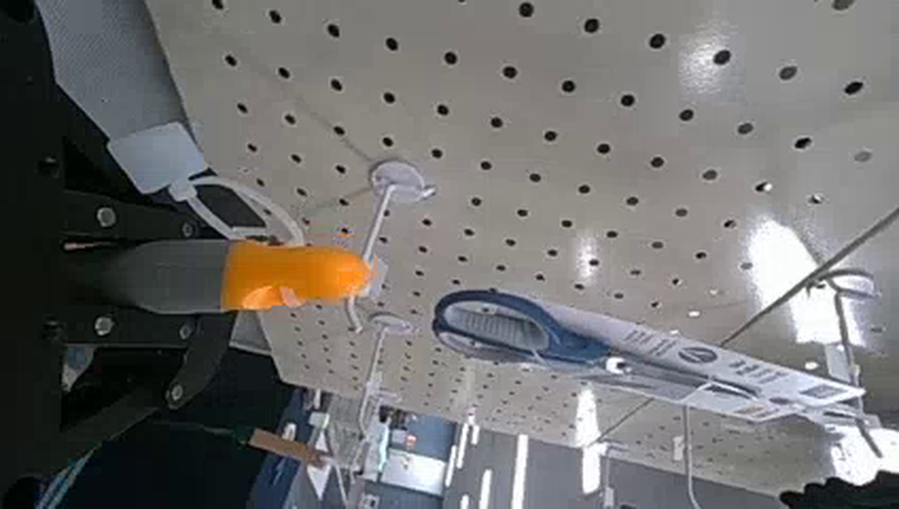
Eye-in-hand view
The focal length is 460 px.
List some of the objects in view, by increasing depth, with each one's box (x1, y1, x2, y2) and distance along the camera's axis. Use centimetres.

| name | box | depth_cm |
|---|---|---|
| blue handled scissors | [433, 291, 611, 369] | 23.3 |
| white pegboard | [151, 0, 899, 492] | 24.2 |
| metal pegboard hook | [806, 269, 882, 458] | 27.9 |
| metal pegboard hook | [346, 161, 435, 333] | 28.3 |

